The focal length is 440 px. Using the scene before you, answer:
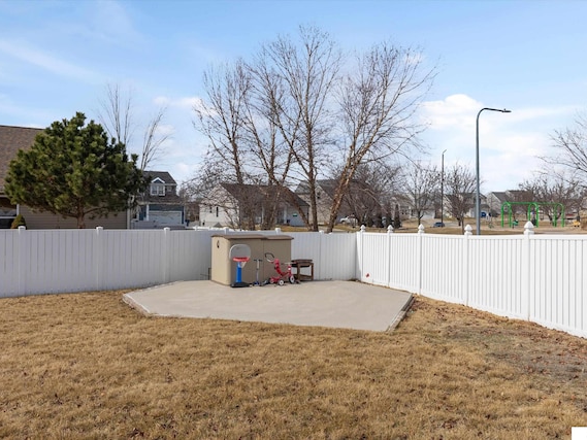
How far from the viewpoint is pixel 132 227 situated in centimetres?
1849

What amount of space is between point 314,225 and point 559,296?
11.0m

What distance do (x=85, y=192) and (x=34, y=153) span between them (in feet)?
6.23

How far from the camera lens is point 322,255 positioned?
12771 mm

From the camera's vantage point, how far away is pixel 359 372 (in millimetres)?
4629

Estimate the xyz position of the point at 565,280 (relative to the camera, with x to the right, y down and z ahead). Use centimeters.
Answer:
(407, 91, 654)

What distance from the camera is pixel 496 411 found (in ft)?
12.1

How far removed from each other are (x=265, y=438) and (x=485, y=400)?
81.6 inches

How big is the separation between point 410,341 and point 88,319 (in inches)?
200

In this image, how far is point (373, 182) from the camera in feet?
77.7

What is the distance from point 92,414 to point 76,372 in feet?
3.86

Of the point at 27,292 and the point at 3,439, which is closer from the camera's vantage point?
the point at 3,439

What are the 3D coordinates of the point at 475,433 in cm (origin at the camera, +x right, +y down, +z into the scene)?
(137, 161, 329)

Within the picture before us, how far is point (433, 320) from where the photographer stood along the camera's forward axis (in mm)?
7499

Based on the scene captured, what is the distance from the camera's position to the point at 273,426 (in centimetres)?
338

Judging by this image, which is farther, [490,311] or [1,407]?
[490,311]

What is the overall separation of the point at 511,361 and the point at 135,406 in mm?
4210

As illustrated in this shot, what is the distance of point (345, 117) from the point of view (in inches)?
635

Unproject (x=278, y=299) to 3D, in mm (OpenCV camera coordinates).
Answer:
(-324, 1655, 9068)

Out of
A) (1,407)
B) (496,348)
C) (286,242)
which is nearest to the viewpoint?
(1,407)

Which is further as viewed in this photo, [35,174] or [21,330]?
[35,174]

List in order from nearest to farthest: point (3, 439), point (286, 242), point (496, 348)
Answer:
point (3, 439) → point (496, 348) → point (286, 242)

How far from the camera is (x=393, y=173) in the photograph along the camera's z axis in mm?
24034
